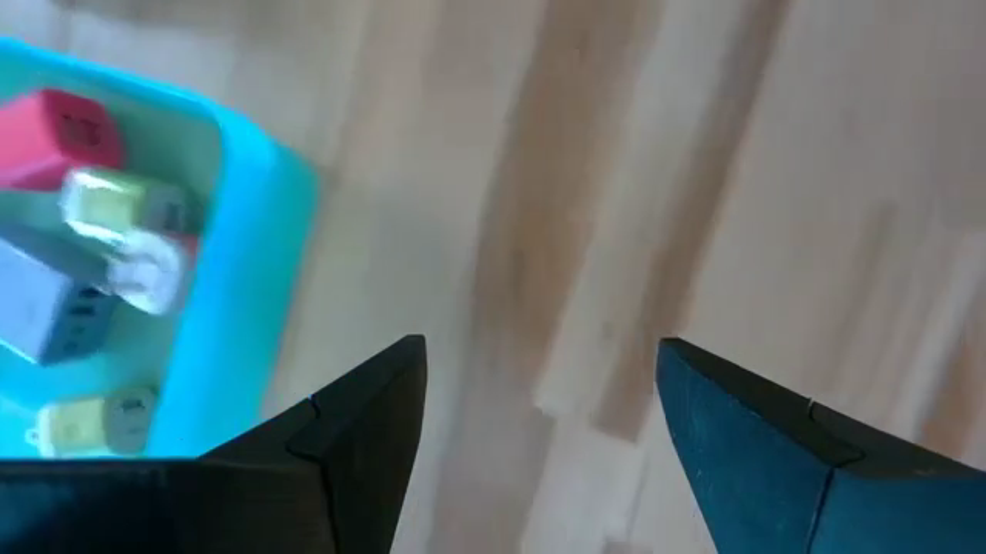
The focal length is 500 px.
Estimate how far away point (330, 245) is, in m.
0.220
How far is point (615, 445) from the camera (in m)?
0.199
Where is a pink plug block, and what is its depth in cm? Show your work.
Location: (59, 137)
Edge pixels: (62, 91), (62, 180)
Size in the image = 180 - 91 = 89 px
Real size: about 3.8 cm
Distance = focal length * real size / size in the image = 500 * 3.8 / 89 = 21.3 cm
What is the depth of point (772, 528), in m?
0.068
